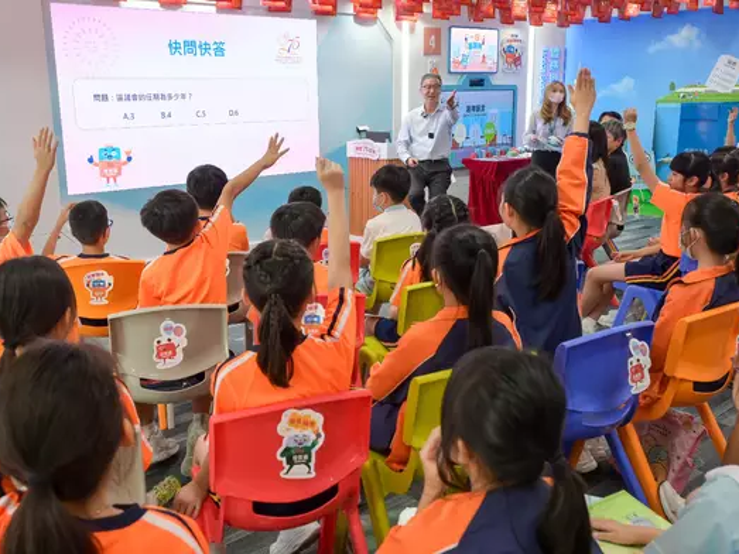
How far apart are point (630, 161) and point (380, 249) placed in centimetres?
732

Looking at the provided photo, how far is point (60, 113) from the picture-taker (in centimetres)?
556

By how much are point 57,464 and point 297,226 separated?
1.91 meters

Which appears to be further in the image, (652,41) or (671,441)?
(652,41)

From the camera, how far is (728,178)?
13.7 ft

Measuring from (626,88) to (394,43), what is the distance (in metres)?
4.10

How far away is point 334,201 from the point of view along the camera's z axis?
2.45 m

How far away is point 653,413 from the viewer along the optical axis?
2408 millimetres

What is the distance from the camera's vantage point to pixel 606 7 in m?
8.18

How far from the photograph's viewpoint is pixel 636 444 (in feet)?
7.94

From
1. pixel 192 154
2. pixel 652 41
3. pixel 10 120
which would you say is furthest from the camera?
pixel 652 41

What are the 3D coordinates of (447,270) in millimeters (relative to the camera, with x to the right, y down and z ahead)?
(214, -18, 1926)

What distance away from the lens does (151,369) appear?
2.43 meters

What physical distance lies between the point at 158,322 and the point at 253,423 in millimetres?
965

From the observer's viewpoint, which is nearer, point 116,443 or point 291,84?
point 116,443

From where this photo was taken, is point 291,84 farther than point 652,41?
No

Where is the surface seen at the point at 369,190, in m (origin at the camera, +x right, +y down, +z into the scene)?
(0.00, -0.87, 6.98)

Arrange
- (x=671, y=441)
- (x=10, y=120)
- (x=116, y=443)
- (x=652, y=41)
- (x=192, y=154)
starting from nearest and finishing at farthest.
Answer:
(x=116, y=443) → (x=671, y=441) → (x=10, y=120) → (x=192, y=154) → (x=652, y=41)

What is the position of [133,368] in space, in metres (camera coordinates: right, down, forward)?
(-0.83, 0.32, 2.41)

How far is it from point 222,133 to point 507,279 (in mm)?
4649

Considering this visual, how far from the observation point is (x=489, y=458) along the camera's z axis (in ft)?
3.56

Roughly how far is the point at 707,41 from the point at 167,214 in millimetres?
8781

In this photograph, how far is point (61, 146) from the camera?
563 cm
